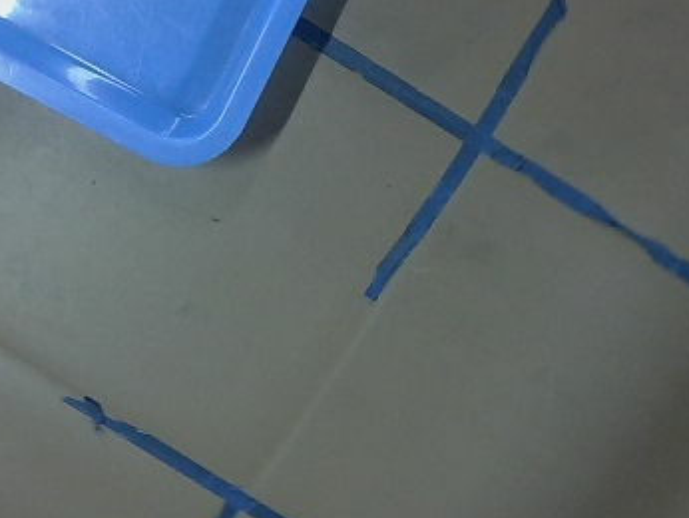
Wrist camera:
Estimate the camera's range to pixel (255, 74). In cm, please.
around 44.3 centimeters
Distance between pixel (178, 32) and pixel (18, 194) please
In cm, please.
around 12.3 centimeters
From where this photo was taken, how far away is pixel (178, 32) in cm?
around 47.2 centimeters
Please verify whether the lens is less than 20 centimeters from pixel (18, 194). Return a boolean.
false
